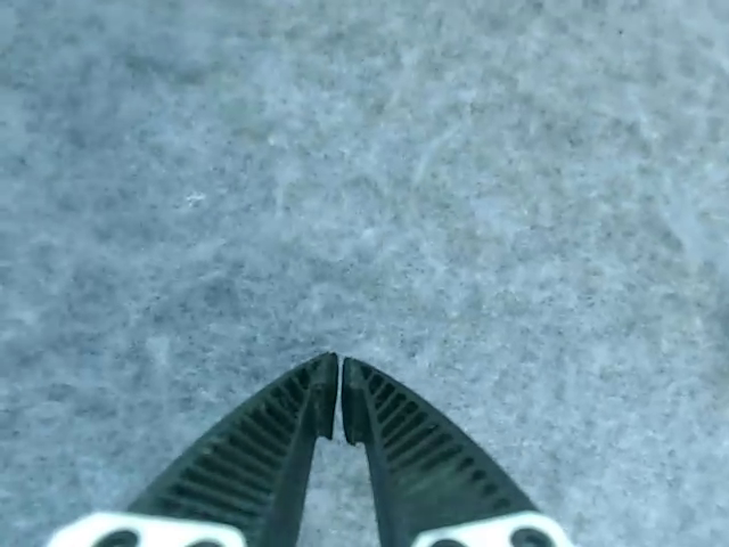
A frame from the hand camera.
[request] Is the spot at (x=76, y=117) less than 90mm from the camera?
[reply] no
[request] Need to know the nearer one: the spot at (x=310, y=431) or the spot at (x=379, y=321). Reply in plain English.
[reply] The spot at (x=310, y=431) is in front.
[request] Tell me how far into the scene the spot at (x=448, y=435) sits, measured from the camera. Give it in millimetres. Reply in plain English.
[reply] Approximately 98mm.
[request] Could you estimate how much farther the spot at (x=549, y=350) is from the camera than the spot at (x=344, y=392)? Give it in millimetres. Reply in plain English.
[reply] Roughly 21mm farther from the camera.
